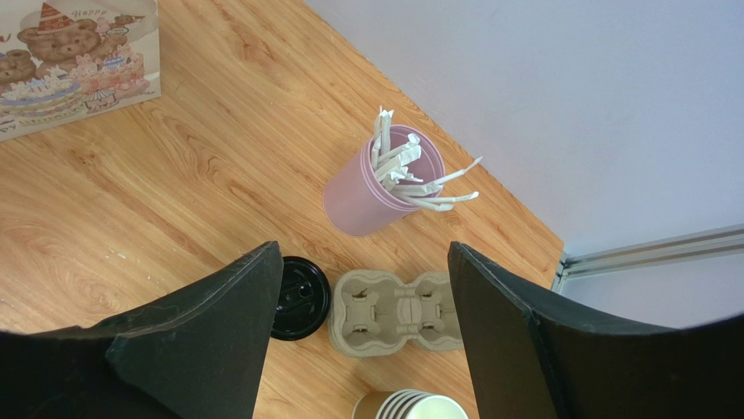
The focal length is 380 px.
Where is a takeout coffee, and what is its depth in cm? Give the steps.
Pixel: (299, 298)
Edge pixels: (297, 339), (310, 261)
Size in the image = √((310 − 297)² + (339 − 261)²) = 79 px
Actual size ≈ 8.5 cm
Distance from the camera = focal length × actual size ÷ size in the image = 380 × 8.5 ÷ 79 = 40.9 cm
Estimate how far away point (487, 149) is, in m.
0.680
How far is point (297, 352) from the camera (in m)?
0.476
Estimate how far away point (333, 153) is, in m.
0.586
